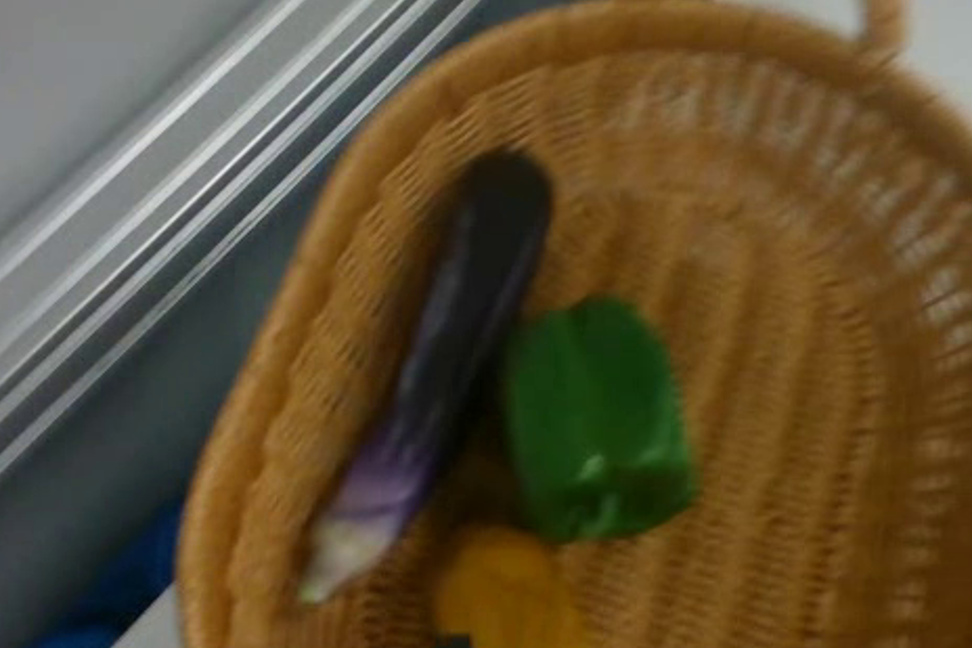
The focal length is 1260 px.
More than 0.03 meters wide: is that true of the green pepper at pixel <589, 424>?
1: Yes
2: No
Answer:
1
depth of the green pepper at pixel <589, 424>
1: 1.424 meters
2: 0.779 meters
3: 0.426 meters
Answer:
3
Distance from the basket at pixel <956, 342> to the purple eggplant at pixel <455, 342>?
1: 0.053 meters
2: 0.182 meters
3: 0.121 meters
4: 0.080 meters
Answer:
2
